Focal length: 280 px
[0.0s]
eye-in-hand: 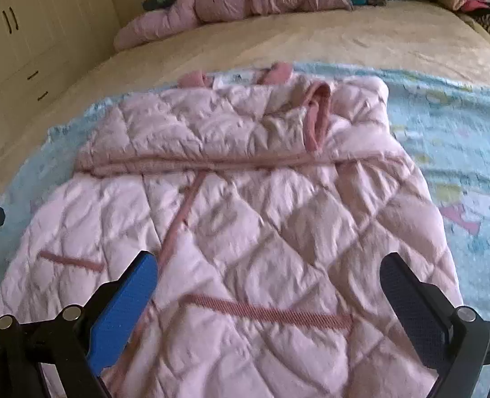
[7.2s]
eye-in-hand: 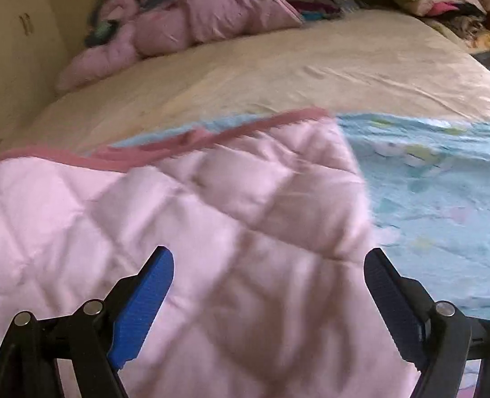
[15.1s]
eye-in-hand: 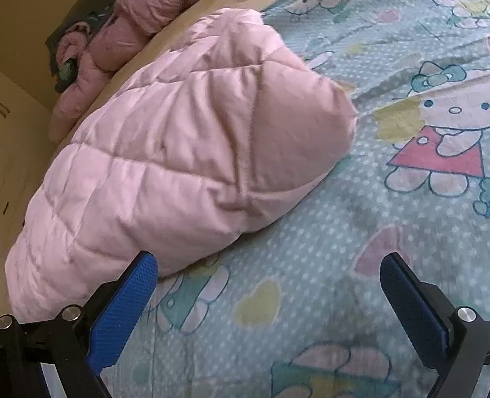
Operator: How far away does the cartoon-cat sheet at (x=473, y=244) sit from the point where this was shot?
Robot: 0.091 m
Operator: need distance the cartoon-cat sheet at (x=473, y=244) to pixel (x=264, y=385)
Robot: 0.127 m
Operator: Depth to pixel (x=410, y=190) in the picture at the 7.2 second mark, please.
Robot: 0.265 m
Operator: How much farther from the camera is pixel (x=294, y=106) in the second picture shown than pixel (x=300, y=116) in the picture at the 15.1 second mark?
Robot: 0.335 m
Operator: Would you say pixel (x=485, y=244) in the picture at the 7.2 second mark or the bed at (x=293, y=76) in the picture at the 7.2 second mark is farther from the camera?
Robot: the bed at (x=293, y=76) in the picture at the 7.2 second mark
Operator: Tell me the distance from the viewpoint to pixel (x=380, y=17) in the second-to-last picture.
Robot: 0.948 m
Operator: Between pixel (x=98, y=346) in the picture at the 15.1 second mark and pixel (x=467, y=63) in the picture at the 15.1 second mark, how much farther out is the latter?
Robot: 0.061 m
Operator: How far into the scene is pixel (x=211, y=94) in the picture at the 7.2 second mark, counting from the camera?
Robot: 0.584 m
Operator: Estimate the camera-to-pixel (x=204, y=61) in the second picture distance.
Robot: 0.844 m
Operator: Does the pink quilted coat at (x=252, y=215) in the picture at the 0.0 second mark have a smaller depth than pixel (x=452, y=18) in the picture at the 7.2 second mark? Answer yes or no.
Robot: yes
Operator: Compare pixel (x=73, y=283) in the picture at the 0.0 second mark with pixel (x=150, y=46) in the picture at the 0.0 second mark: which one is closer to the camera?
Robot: pixel (x=73, y=283) in the picture at the 0.0 second mark
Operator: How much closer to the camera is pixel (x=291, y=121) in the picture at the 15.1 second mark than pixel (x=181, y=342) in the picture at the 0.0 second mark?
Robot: 0.062 m
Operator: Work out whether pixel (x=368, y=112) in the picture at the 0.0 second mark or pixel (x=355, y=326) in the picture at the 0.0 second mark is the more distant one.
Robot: pixel (x=368, y=112) in the picture at the 0.0 second mark
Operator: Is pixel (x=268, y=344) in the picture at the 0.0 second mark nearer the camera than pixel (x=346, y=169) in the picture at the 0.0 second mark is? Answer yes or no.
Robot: yes
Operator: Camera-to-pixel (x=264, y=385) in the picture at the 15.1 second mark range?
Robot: 0.126 m
